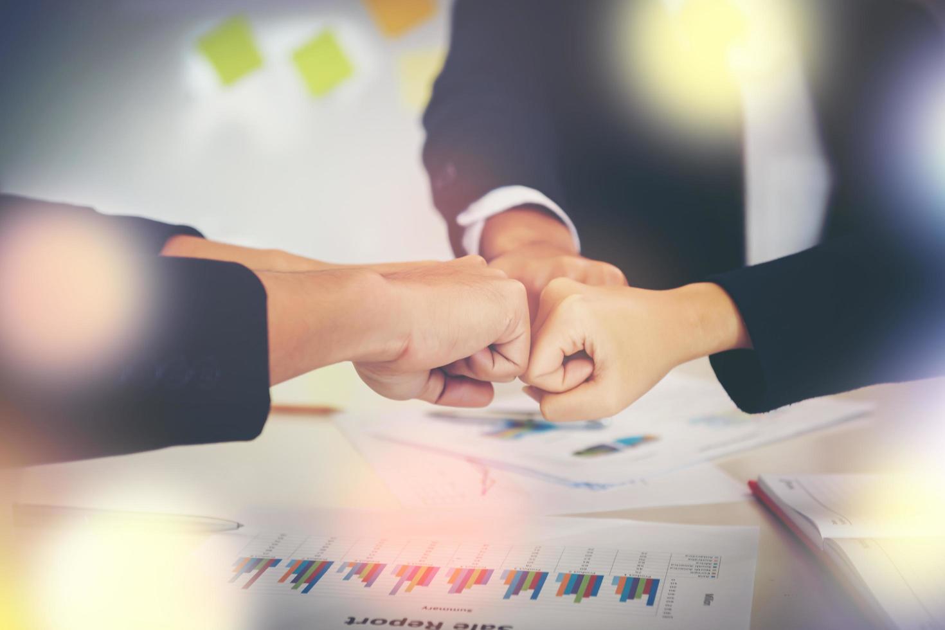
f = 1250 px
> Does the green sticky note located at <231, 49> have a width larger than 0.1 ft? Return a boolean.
True
